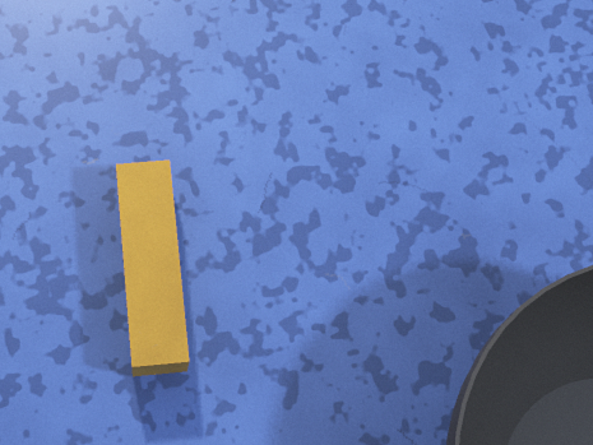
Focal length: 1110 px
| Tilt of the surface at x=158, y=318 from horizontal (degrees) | 0 |
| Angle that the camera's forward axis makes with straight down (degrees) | 18 |
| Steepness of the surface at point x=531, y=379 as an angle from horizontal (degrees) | 40 |
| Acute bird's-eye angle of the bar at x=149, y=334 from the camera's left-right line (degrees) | 83 |
